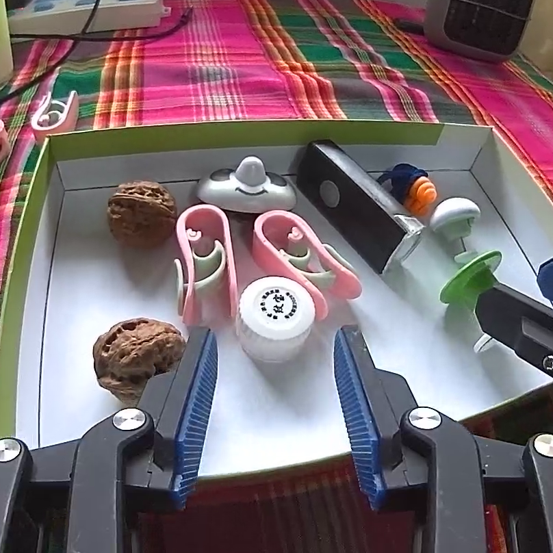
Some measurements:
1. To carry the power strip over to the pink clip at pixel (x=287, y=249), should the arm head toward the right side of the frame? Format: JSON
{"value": "yes"}
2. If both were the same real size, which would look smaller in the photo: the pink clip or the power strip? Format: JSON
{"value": "the power strip"}
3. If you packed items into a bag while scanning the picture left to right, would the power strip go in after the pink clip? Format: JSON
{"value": "no"}
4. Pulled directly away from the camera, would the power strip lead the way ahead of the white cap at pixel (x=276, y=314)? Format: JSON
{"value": "yes"}
